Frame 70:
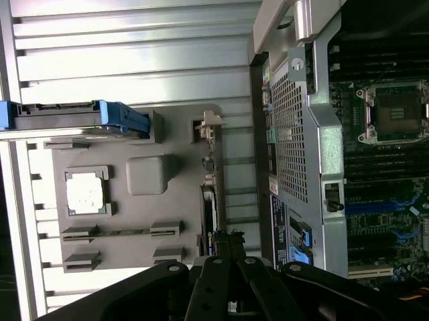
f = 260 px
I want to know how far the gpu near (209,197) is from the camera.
26.8cm
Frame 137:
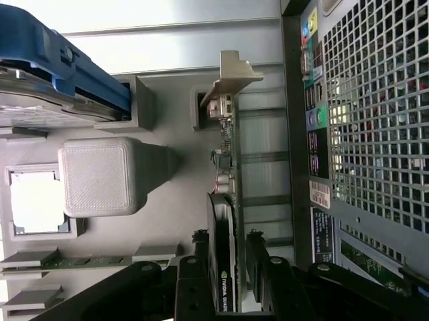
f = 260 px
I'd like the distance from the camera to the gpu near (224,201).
16.4cm
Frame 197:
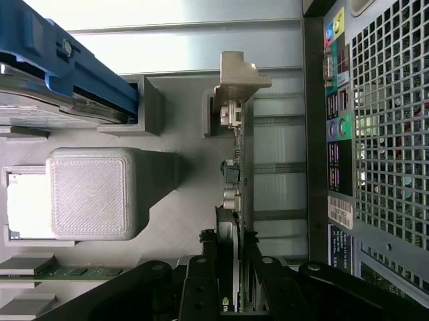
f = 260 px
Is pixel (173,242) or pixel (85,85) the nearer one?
pixel (85,85)
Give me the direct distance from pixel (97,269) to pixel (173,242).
6.5cm
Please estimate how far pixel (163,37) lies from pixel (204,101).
8.3cm
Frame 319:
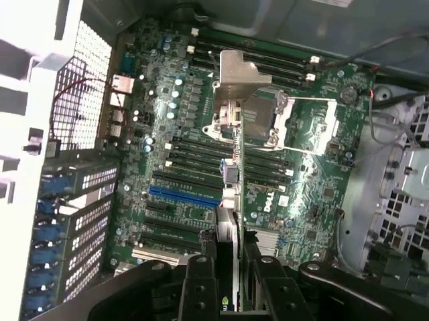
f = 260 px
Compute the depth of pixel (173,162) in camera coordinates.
32.1cm
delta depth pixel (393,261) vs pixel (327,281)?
17.4cm
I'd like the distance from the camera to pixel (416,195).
25.1cm
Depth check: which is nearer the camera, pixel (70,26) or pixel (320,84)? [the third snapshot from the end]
pixel (320,84)
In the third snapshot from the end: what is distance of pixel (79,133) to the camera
22.9cm
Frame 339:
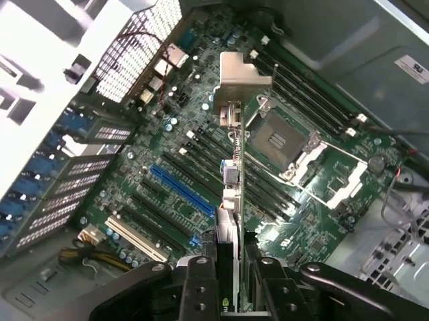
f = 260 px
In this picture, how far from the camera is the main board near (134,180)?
31.9cm
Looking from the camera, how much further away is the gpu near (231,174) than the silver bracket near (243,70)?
3.8cm
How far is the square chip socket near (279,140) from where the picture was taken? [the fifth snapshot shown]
31.7cm
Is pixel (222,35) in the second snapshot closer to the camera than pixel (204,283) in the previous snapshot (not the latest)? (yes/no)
no
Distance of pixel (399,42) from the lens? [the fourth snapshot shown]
24.9cm
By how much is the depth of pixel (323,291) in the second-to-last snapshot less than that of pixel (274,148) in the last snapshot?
22.2cm
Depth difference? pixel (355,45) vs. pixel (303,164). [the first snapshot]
11.0cm
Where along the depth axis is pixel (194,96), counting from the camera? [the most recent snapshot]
31.3cm
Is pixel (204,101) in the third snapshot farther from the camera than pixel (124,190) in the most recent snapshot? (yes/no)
no
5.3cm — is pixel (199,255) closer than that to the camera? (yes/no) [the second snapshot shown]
no
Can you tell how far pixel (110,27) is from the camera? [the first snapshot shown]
33.2cm
